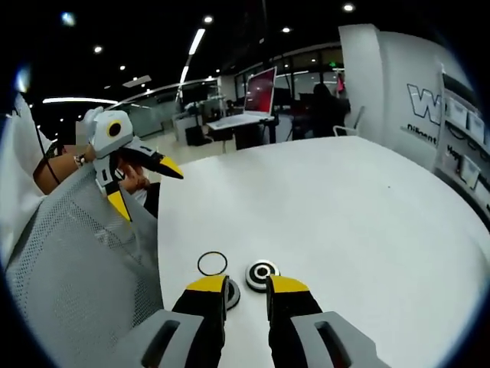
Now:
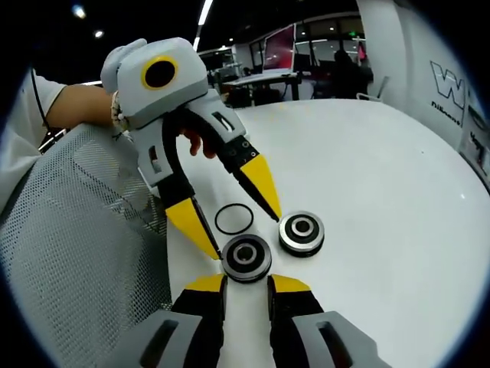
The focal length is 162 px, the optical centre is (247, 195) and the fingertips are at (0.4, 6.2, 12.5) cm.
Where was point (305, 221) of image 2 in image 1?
[264, 268]
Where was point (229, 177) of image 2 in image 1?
[208, 227]
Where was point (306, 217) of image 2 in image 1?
[266, 264]
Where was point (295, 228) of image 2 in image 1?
[257, 273]
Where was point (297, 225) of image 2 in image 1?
[258, 271]
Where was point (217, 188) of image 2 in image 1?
[198, 237]
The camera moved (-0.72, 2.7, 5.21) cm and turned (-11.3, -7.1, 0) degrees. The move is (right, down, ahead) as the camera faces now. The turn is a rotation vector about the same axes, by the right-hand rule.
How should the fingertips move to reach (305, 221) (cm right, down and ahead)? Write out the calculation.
Same point in image 1: (264, 268)
Lens distortion: too large to triangulate
Depth ≈ 13.7 cm
Right of the camera ≈ 5.2 cm
Down from the camera ≈ 2.4 cm
Offset = (right, down, depth) - fingertips = (5.2, 2.4, 13.7) - (0.4, 6.2, 12.5) = (4.8, -3.8, 1.2) cm
Between the fingers? no
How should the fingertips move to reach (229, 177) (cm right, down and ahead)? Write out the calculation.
Same point in image 1: (208, 227)
Lens distortion: too large to triangulate
Depth ≈ 23.3 cm
Right of the camera = (x - centre x) * depth / focal length = (229 - 247) * 23.3 / 162 = -2.6 cm
Down from the camera = (y - centre y) * depth / focal length = (177 - 195) * 23.3 / 162 = -2.6 cm
Offset = (right, down, depth) - fingertips = (-2.6, -2.6, 23.3) - (0.4, 6.2, 12.5) = (-3.0, -8.8, 10.8) cm
Between the fingers? no
